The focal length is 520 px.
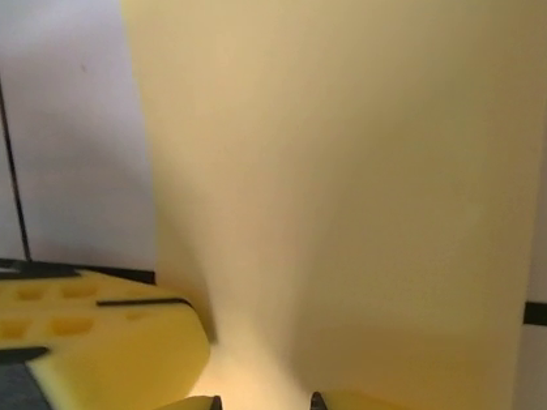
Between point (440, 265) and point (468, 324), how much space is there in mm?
11

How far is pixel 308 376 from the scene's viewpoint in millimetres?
112

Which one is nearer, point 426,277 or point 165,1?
point 426,277

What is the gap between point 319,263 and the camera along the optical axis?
0.348 ft

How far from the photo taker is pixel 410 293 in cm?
9.6

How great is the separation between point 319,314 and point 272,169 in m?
0.032

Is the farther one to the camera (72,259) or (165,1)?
(72,259)

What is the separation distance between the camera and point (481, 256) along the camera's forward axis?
88mm

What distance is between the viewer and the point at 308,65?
0.101m

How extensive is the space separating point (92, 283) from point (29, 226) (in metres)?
0.052

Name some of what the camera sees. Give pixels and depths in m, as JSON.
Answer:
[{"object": "paper", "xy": [349, 133], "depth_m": 0.099}]

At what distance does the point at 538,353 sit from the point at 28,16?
0.155 m

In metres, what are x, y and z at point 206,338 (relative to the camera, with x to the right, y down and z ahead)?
(-0.016, 0.032, 0.123)

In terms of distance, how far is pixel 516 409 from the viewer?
8.8 centimetres

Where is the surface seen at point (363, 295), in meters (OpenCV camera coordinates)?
(0.018, 0.018, 0.102)

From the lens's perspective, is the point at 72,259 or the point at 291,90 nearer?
the point at 291,90

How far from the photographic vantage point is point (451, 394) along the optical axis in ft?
0.309

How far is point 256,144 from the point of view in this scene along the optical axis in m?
0.111
